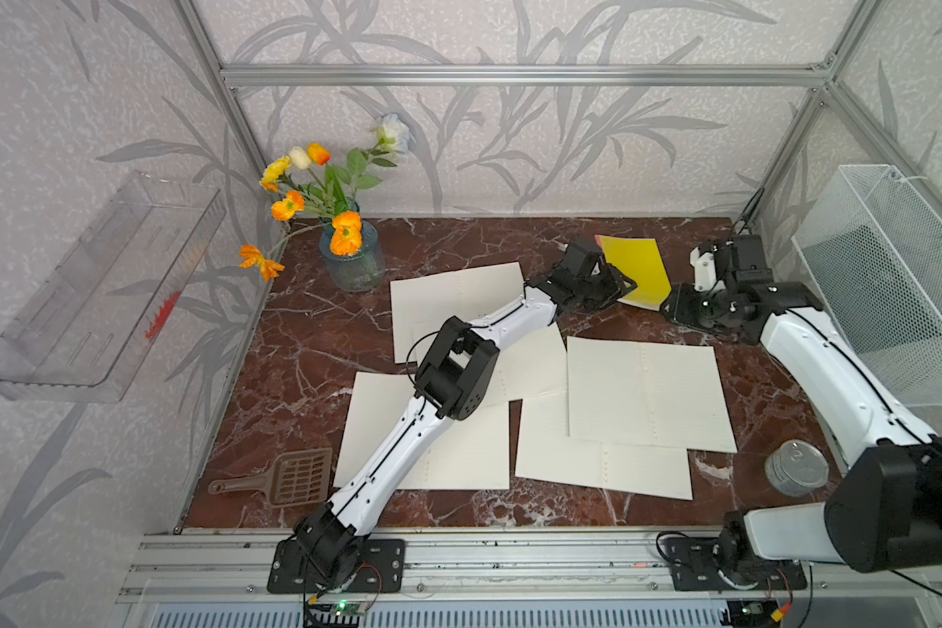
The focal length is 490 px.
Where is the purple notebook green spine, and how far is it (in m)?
(655, 394), 0.929 m
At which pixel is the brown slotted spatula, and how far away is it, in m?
(319, 462), 0.847 m
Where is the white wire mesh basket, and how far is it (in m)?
(941, 339), 0.607 m
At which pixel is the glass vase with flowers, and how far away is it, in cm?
(313, 187), 95.9 cm
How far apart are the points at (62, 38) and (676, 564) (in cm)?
114.7
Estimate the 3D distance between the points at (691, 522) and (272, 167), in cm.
95.9
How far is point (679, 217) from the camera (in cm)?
124.8
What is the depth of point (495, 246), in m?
1.18
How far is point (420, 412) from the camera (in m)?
0.70
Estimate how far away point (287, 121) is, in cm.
106.1
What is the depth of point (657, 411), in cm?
90.8
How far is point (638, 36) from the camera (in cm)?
93.1
